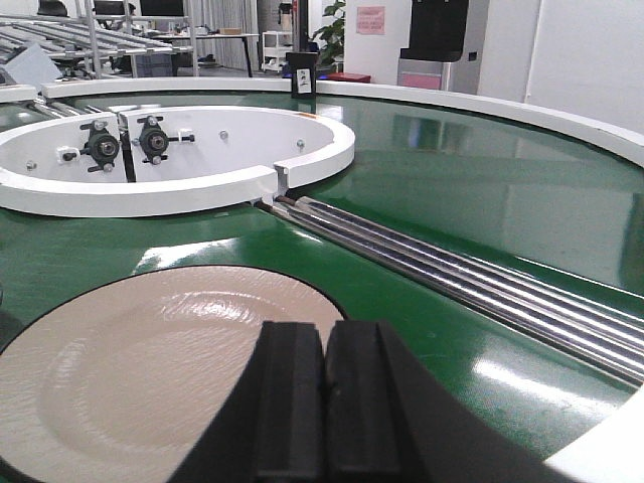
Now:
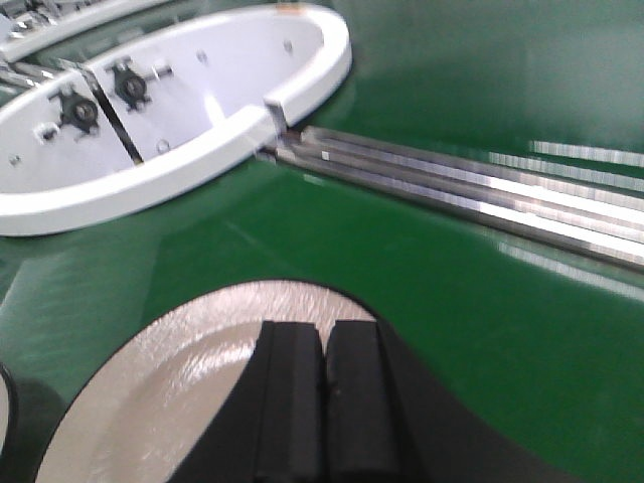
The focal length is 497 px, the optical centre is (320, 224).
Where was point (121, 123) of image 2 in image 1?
[133, 169]
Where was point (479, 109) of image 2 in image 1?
[449, 215]
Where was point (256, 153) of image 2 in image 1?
[252, 204]
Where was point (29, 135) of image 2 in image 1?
[52, 151]
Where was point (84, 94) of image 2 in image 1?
[112, 133]
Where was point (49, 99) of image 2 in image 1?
[82, 127]
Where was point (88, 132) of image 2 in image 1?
[102, 167]
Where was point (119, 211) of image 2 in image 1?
[121, 213]
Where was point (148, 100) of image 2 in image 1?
[164, 157]
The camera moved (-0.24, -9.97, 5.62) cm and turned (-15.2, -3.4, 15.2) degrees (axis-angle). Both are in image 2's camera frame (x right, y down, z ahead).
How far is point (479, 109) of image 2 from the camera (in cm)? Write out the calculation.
In image 1: (449, 215)
Lens distortion: small
With the camera's turn undone = (449, 215) rotated by (15.2, 3.4, -15.2) degrees = (463, 39)
Shift in y = 39 - 109 = -70 px
Pixels from centre = 39 - 224 = -185 px
Depth = (focal length * move down - pixels from centre * move ahead) / shift = (497 * (-9.97) - (-185) * 5.62) / (-70) = (-4955.09 - (-1039.7)) / (-70) = -3915.39 / (-70) = 55.9 cm
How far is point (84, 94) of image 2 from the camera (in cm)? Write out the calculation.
In image 1: (112, 133)
Lens distortion: small
With the camera's turn undone = (112, 133) rotated by (15.2, 3.4, -15.2) degrees = (97, 51)
Shift in y = 51 - 94 = -43 px
Pixels from centre = 51 - 224 = -173 px
Depth = (focal length * move down - pixels from centre * move ahead) / shift = (497 * (-9.97) - (-173) * 5.62) / (-43) = (-4955.09 - (-972.26)) / (-43) = -3982.83 / (-43) = 92.6 cm
